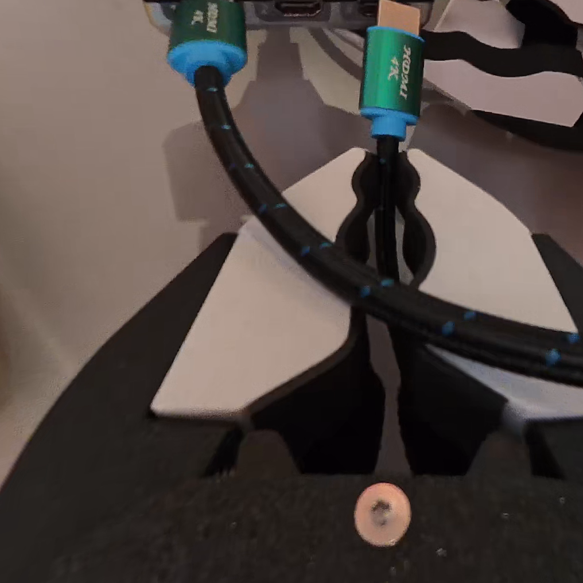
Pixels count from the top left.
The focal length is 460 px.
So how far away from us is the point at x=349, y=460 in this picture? 192 mm
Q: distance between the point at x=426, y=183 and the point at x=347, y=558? 77 mm
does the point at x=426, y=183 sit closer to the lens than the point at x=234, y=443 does No
